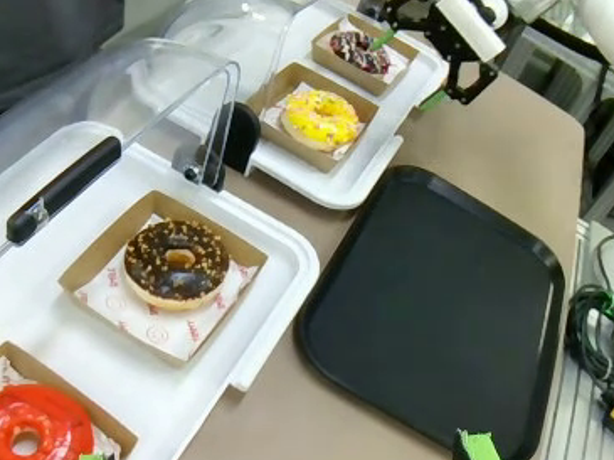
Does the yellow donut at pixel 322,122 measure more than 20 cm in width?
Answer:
no
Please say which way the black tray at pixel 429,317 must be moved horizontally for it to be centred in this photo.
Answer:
left
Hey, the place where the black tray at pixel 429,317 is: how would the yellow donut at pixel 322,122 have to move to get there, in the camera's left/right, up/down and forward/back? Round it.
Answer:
10 cm right / 22 cm down / 9 cm back
